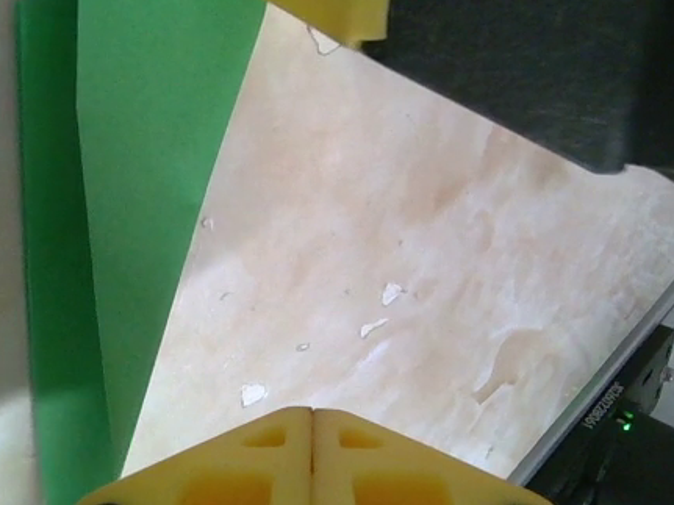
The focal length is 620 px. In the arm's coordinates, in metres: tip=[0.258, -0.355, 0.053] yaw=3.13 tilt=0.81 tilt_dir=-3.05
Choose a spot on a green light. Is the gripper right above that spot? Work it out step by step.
Green light: at (626, 421)
Where the gripper would land: (177, 347)
Offset right in the picture ≈ 0.266 m
Offset up in the picture ≈ -0.164 m
Picture right, in the arm's axes = (cos(yaw), sin(yaw)) = (cos(3.13), sin(3.13)) = (-1.000, 0.012)
Picture up, in the arm's axes = (-sin(yaw), cos(yaw)) = (-0.012, -1.000)
Move = offset right × picture right + offset up × picture up = 0.266 × (-1.000, 0.012) + (-0.164) × (-0.012, -1.000) = (-0.264, 0.167) m
Goal = tip + move = (0.258, -0.355) + (-0.264, 0.167) = (-0.006, -0.188) m
Distance to move = √((-0.264)² + 0.167²) = 0.312 m
Lined up (within 0.02 m)? 0.312 ≥ 0.02, so no
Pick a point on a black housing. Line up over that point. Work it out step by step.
Black housing: at (654, 469)
Where the gripper would land: (177, 347)
Offset right in the picture ≈ 0.248 m
Offset up in the picture ≈ -0.173 m
Picture right, in the arm's axes = (cos(yaw), sin(yaw)) = (cos(3.13), sin(3.13)) = (-1.000, 0.012)
Picture up, in the arm's axes = (-sin(yaw), cos(yaw)) = (-0.012, -1.000)
Move = offset right × picture right + offset up × picture up = 0.248 × (-1.000, 0.012) + (-0.173) × (-0.012, -1.000) = (-0.246, 0.176) m
Goal = tip + move = (0.258, -0.355) + (-0.246, 0.176) = (0.012, -0.179) m
Distance to move = √((-0.246)² + 0.176²) = 0.302 m
Lined up before moving (within 0.02 m)? 0.302 ≥ 0.02, so no
